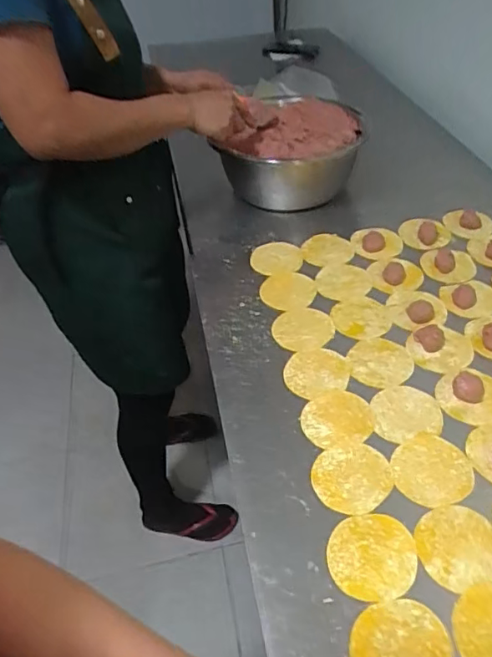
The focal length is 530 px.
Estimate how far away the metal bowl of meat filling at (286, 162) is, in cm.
96.6
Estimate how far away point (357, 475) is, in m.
0.560
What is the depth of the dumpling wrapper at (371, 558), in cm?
50.2
